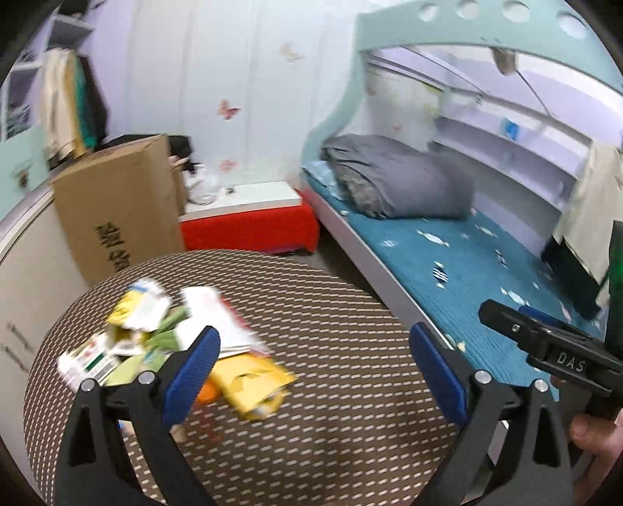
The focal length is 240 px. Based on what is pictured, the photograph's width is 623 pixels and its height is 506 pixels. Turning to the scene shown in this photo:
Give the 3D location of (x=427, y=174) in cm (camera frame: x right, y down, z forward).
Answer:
(61.3, -45.6, 112.3)

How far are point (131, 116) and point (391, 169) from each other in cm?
147.5

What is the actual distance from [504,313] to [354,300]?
0.698 feet

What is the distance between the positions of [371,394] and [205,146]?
1.451 meters

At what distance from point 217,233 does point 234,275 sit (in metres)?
0.952

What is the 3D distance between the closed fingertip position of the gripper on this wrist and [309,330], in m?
0.151

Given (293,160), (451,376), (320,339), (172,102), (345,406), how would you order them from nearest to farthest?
(451,376) < (345,406) < (320,339) < (172,102) < (293,160)

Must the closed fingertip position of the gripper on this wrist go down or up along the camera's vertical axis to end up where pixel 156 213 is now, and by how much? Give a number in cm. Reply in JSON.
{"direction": "up", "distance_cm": 19.3}

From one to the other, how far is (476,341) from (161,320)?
779 mm

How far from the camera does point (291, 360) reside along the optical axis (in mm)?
240

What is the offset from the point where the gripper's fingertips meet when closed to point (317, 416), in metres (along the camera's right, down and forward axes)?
(0.004, 0.114, 0.061)

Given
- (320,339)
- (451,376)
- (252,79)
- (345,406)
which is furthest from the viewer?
(252,79)

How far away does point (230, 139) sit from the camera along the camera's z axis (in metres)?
1.238

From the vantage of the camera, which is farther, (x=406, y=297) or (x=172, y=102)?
(x=172, y=102)

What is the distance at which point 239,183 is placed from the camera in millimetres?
1427

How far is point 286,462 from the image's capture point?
0.151 m

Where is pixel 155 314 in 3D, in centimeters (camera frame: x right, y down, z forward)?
(-18.1, 6.3, 22.6)

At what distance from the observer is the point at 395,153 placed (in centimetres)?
127.5

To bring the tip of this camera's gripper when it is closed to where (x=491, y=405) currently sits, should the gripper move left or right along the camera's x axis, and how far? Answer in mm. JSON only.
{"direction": "right", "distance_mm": 57}

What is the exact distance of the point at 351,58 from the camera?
44.01 inches

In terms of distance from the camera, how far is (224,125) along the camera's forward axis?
116.8 cm

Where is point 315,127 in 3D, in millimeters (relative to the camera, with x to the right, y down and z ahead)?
(14, -852, 1373)

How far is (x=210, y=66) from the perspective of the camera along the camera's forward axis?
0.907m

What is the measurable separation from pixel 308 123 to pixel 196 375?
5.102ft

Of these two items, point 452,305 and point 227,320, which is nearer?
point 227,320

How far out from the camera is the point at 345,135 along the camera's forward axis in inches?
54.53

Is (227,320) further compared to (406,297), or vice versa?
(406,297)
